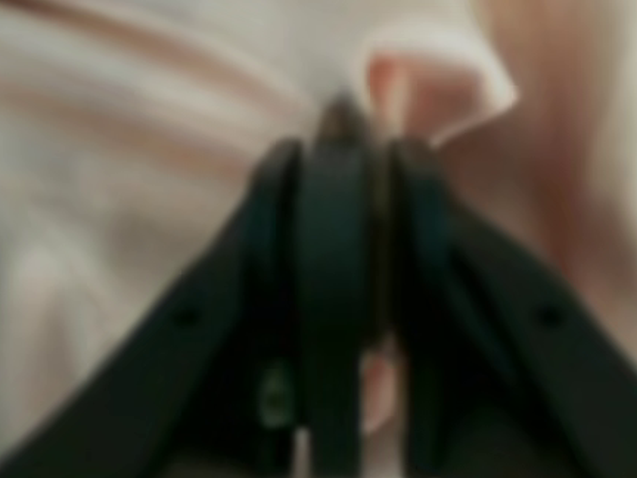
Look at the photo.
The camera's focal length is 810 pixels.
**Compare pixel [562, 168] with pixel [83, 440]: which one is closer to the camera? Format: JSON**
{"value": "pixel [83, 440]"}

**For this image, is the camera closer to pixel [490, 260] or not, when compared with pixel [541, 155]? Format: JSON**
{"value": true}

